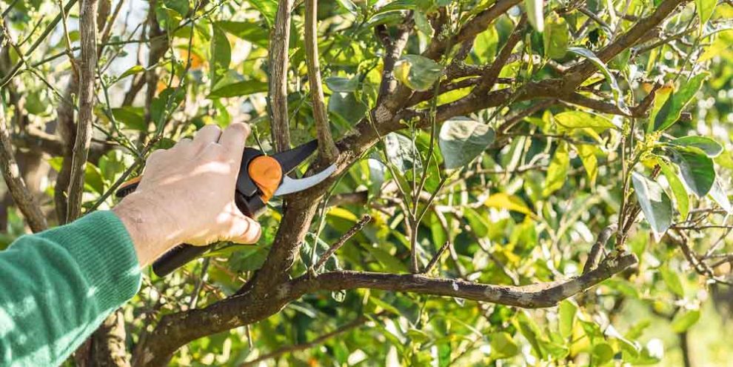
Question: Does the width of the pruning shears at (248, 192) exceed 0.4 ft? Yes or no?
Answer: No

Question: Tell me how far into the scene the black handle at (192, 250) sits, measured from the camera. Roughly is fine. Reply in plain English.
Answer: It's 5 ft away.

Question: How far away does the pruning shears at (248, 192) sit from the point where this was shot? Roughly is fine. Reply in plain English.
Answer: 5 ft or so.

